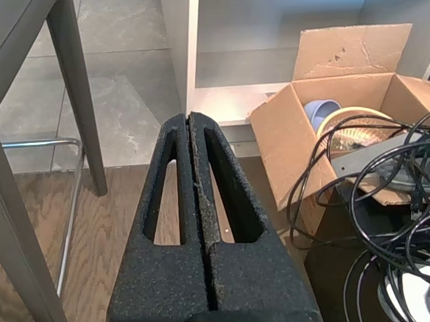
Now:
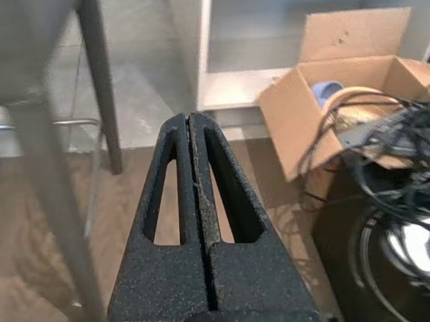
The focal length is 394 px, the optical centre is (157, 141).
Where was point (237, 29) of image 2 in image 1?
[229, 40]
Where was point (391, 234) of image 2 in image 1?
[387, 284]
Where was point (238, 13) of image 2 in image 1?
[231, 24]
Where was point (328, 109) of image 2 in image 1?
[322, 131]
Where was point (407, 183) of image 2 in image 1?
[404, 225]
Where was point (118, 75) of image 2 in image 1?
[107, 87]
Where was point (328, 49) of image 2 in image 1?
[324, 66]
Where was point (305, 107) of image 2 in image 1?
[298, 127]
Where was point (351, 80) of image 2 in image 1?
[348, 99]
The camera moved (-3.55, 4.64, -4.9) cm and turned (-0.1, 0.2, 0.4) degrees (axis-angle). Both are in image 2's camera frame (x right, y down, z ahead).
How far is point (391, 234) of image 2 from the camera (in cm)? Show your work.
Same point in image 1: (387, 284)
Lens distortion: small
Corrected for the turn = (387, 284) rotated by (0.1, -0.2, -0.4) degrees = (386, 281)
Parallax in y = 281 - 234 = 47 px
Pixels from centre = 281 - 141 = 140 px
Depth = (focal length * move down - pixels from centre * move ahead) / parallax = (394 * 4.64 - 140 * (-4.9)) / 47 = (1828.16 - (-686)) / 47 = 2514.16 / 47 = 53.5 cm
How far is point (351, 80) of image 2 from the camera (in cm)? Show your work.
Same point in image 1: (348, 99)
Lens distortion: small
Corrected for the turn = (348, 99) rotated by (0.1, -0.2, -0.4) degrees = (346, 97)
Parallax in y = 97 - 80 = 17 px
Pixels from centre = 97 - 141 = -44 px
Depth = (focal length * move down - pixels from centre * move ahead) / parallax = (394 * 4.64 - (-44) * (-4.9)) / 17 = (1828.16 - 215.6) / 17 = 1612.56 / 17 = 94.9 cm
